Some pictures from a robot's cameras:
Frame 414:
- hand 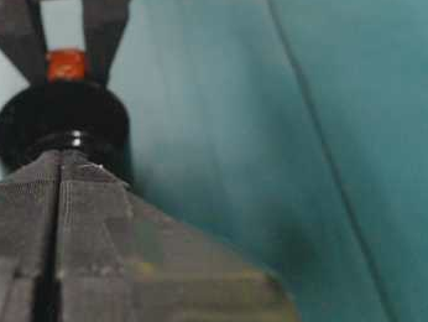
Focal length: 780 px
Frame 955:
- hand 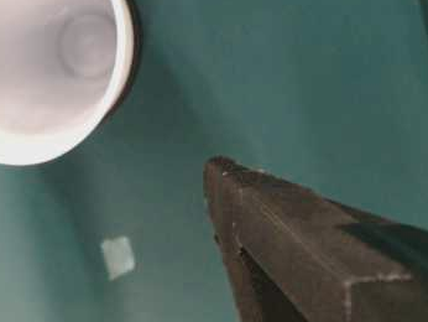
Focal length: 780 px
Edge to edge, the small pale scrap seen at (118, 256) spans 1.4 cm.
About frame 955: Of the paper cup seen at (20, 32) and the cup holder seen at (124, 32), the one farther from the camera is the paper cup.
